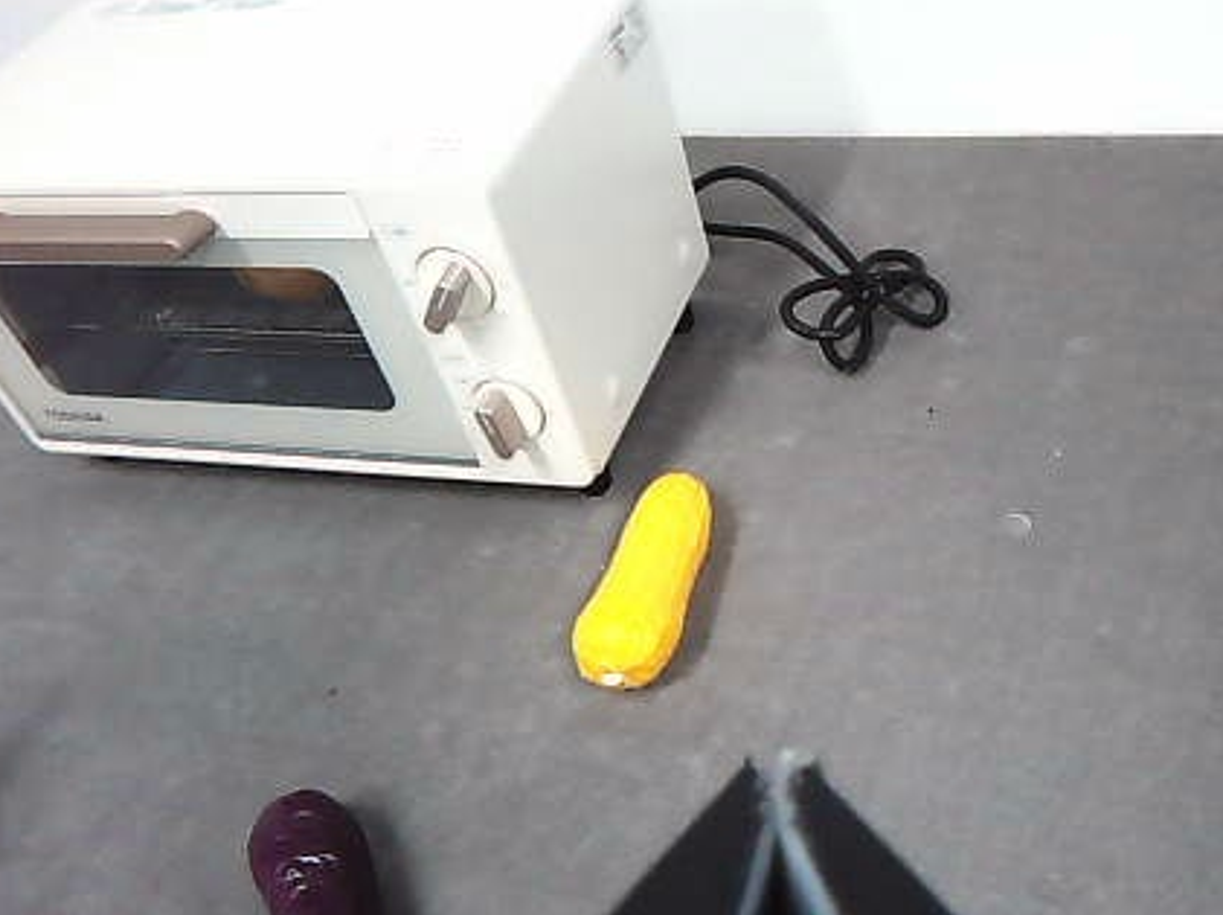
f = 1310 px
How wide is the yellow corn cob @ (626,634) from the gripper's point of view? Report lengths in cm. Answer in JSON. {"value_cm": 4.0}
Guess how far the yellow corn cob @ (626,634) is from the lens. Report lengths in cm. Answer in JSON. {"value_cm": 58.6}
